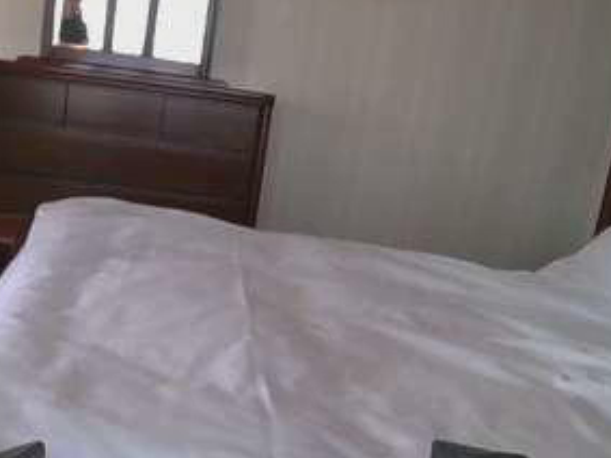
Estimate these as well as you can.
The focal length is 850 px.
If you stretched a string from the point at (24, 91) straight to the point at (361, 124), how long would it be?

143.8 cm.

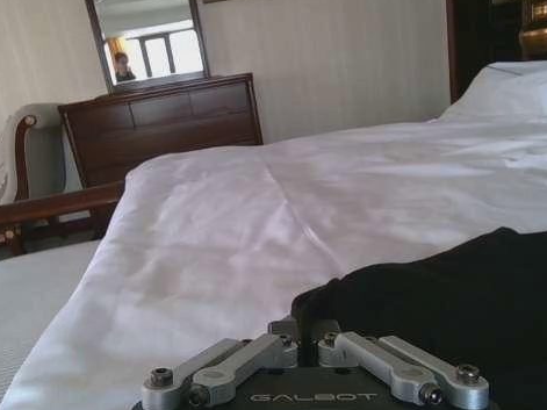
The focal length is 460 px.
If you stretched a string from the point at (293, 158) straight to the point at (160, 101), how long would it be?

193.6 cm.

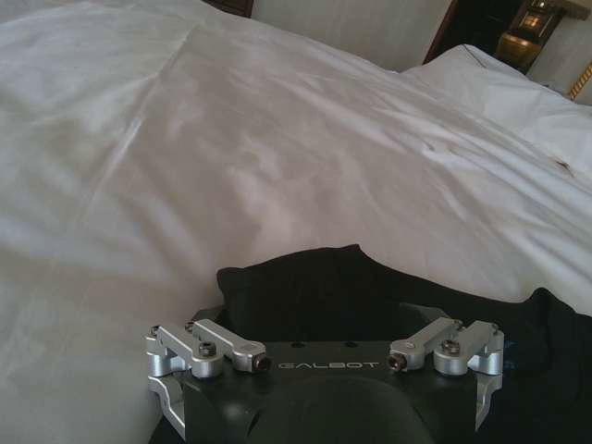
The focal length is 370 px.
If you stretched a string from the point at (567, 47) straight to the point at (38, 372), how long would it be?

254.2 cm.

